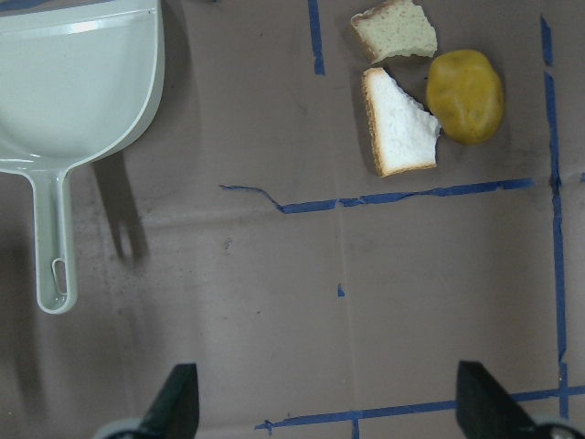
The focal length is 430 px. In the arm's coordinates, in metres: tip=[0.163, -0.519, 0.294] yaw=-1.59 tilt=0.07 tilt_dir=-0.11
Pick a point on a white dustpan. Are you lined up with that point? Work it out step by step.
White dustpan: pixel (82, 68)
Spot straight below the gripper: (304, 262)
Error right in the image ≈ -0.224 m
Error up in the image ≈ 0.208 m
Image right, in the arm's axes = (cos(yaw), sin(yaw)) = (cos(-1.59), sin(-1.59)) = (-0.019, -1.000)
Image up, in the arm's axes = (-sin(yaw), cos(yaw)) = (1.000, -0.019)
Move = error right × image right + error up × image up = -0.224 × (-0.019, -1.000) + 0.208 × (1.000, -0.019) = (0.212, 0.220) m
Target = tip + move = (0.163, -0.519) + (0.212, 0.220) = (0.375, -0.299) m
Length of the move = √(0.212² + 0.220²) = 0.306 m
Lined up (within 0.02 m)? 0.306 ≥ 0.02, so no
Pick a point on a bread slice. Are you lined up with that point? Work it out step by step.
Bread slice: pixel (403, 130)
Spot straight below the gripper: (304, 262)
Error right in the image ≈ 0.102 m
Error up in the image ≈ 0.136 m
Image right, in the arm's axes = (cos(yaw), sin(yaw)) = (cos(-1.59), sin(-1.59)) = (-0.019, -1.000)
Image up, in the arm's axes = (-sin(yaw), cos(yaw)) = (1.000, -0.019)
Move = error right × image right + error up × image up = 0.102 × (-0.019, -1.000) + 0.136 × (1.000, -0.019) = (0.134, -0.105) m
Target = tip + move = (0.163, -0.519) + (0.134, -0.105) = (0.297, -0.624) m
Length of the move = √(0.134² + (-0.105)²) = 0.170 m
Lined up (within 0.02 m)? 0.170 ≥ 0.02, so no
